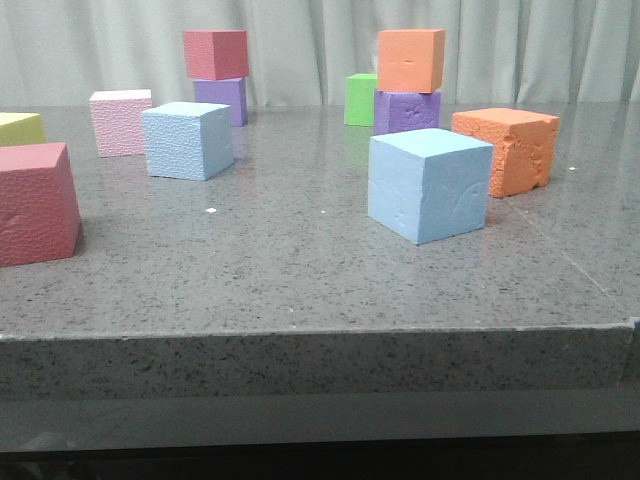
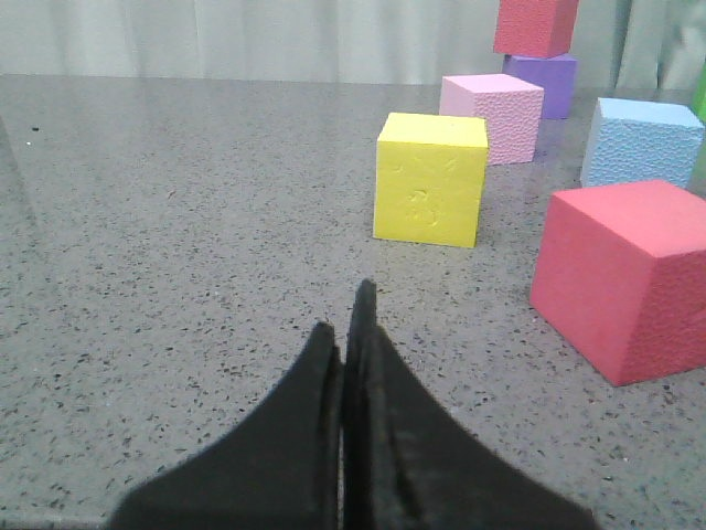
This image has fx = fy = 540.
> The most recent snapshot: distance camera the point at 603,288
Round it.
0.21m
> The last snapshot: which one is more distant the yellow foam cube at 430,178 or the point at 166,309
the yellow foam cube at 430,178
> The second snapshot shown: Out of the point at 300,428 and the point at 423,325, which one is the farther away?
the point at 423,325
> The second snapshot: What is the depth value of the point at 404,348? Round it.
0.23m
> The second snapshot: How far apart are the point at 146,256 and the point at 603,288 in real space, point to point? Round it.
0.23m
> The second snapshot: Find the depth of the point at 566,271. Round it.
0.24m
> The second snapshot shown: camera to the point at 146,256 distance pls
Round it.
0.30m
